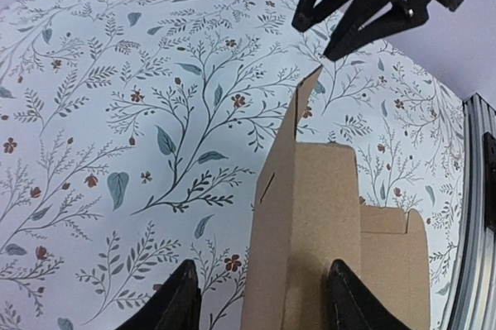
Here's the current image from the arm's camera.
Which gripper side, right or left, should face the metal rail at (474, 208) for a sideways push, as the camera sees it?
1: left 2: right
2
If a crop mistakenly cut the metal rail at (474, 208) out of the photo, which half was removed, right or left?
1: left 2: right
2
